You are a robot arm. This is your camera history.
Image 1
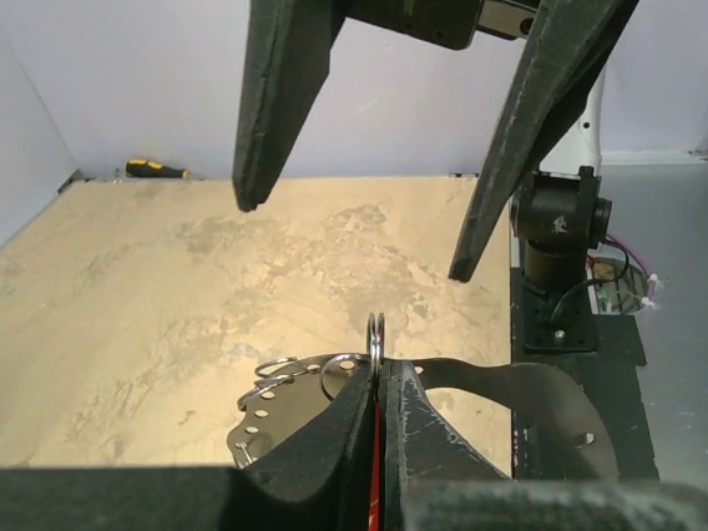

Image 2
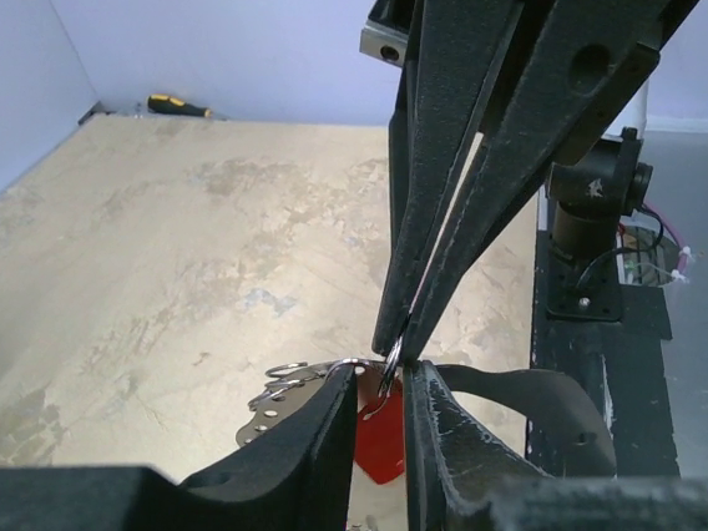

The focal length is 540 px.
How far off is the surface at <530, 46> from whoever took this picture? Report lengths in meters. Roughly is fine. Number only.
0.11
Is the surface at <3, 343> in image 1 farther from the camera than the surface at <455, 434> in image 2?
yes
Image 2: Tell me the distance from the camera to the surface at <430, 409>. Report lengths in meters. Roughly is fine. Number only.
0.11
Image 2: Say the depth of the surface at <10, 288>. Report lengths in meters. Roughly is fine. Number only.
0.63
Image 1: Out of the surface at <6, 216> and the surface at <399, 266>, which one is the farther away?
surface at <6, 216>
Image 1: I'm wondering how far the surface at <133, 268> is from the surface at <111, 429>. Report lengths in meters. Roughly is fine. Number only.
0.25
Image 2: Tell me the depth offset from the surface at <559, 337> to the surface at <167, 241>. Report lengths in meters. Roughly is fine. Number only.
0.18
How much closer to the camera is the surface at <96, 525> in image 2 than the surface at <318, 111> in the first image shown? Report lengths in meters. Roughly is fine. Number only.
0.79
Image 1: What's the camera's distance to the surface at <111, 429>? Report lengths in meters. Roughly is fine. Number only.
0.53
